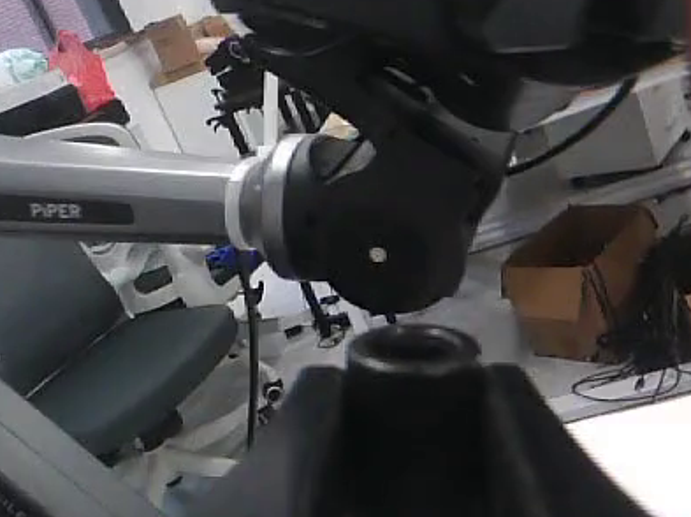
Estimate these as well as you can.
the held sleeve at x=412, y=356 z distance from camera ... 108 mm
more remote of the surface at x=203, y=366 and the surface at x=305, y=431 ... The surface at x=203, y=366
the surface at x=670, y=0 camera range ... 159 mm
